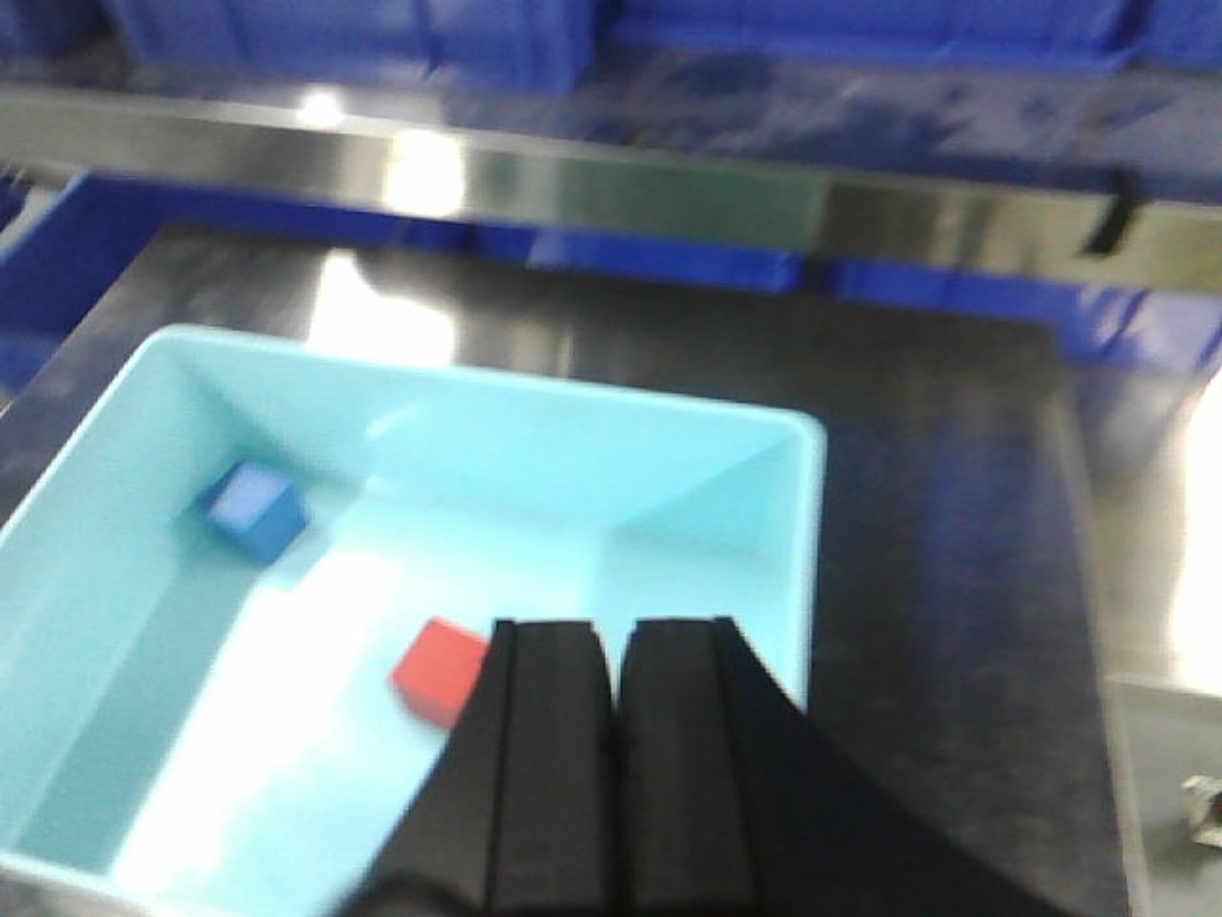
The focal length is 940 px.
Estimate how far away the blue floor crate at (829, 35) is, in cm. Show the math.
True span ≈ 33.3 cm
Endpoints: (617, 35), (1129, 35)
Apparent span = 1129 - 617 = 512 px
Depth = focal length × true span / apparent span = 940 × 33.3 / 512 = 61.1 cm
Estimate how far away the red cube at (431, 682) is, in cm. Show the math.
True span ≈ 4.1 cm
Endpoints: (416, 714), (459, 626)
Apparent span = √((459 - 416)² + (714 - 626)²) = 98 px
Depth = focal length × true span / apparent span = 940 × 4.1 / 98 = 39.3 cm
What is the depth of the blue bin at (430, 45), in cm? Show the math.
True span ≈ 30.6 cm
Endpoints: (132, 45), (592, 45)
Apparent span = 592 - 132 = 460 px
Depth = focal length × true span / apparent span = 940 × 30.6 / 460 = 62.5 cm
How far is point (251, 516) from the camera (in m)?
0.45
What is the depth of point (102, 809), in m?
0.39
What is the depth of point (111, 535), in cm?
42.7
